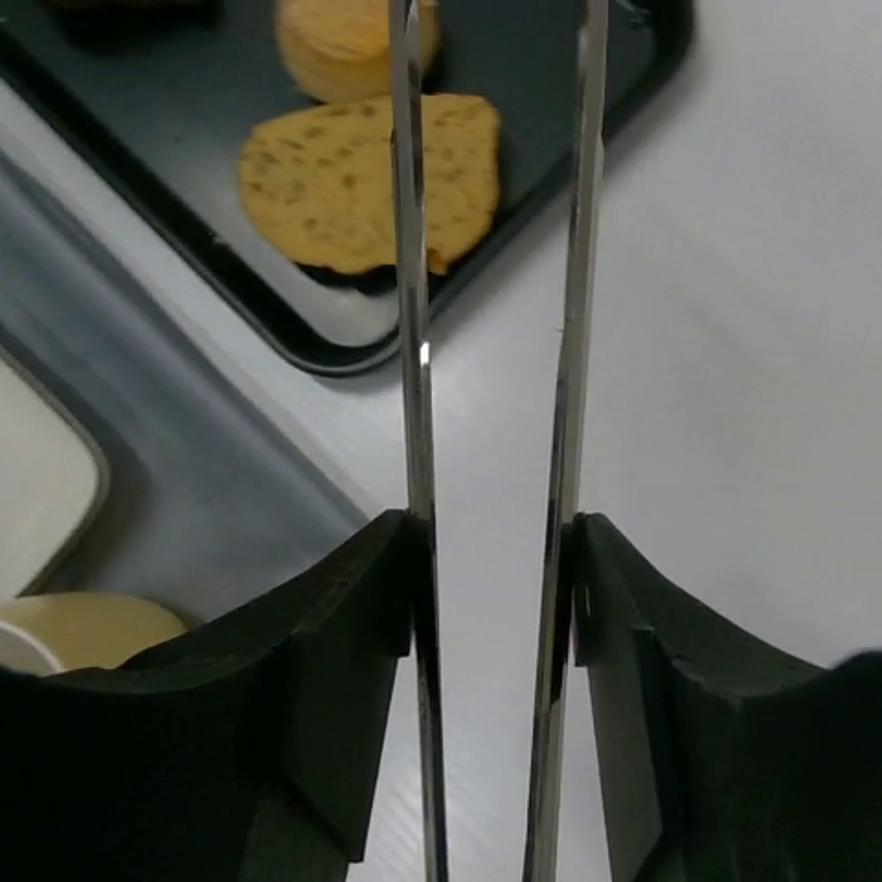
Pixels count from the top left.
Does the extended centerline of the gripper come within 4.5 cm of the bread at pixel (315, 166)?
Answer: No
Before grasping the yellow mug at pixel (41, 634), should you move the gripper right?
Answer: No
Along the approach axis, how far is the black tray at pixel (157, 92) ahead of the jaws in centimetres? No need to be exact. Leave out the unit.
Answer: 25
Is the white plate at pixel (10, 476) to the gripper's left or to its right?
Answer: left
